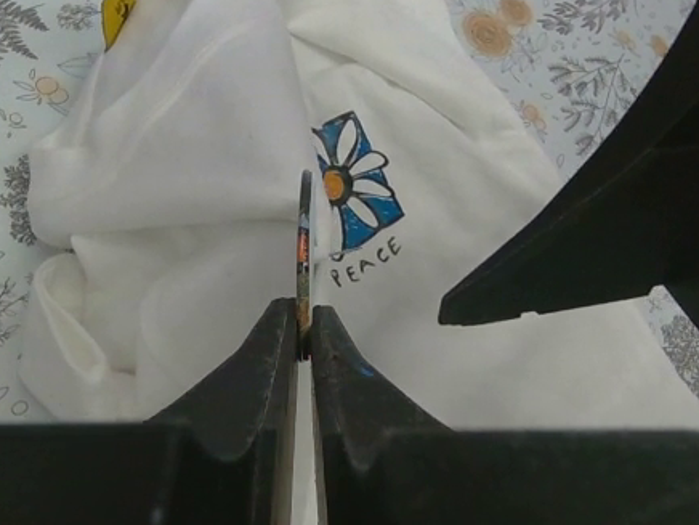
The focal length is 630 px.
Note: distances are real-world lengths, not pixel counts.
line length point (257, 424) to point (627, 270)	161 millimeters
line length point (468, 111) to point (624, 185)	250 millimeters
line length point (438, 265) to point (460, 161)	74 millimeters
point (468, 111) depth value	415 millimeters
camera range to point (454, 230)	380 millimeters
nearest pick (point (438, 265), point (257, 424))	Point (257, 424)
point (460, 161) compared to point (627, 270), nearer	Point (627, 270)
